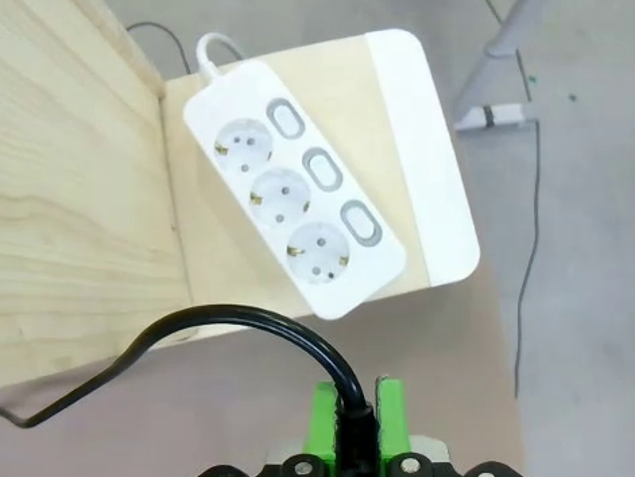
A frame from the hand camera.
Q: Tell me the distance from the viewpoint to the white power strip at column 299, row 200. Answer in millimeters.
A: Looks like 308mm.
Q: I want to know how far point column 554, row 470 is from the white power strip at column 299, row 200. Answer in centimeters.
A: Around 135.5cm.
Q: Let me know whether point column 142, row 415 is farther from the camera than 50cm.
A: no
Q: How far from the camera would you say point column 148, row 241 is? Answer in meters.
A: Roughly 0.281m from the viewpoint.
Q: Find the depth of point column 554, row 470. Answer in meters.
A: Around 1.218m.
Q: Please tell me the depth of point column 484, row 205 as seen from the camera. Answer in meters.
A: Around 1.343m.
